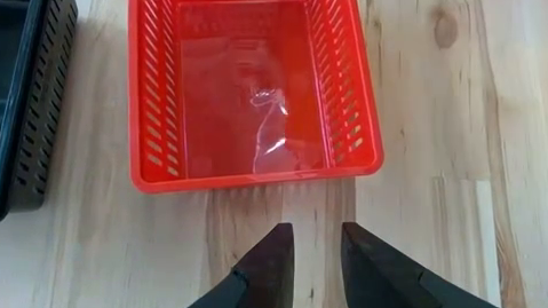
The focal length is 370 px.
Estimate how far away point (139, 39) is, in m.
0.180
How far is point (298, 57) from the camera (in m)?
0.242
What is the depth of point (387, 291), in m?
0.071
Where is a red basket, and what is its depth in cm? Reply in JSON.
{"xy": [253, 110], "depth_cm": 23.1}
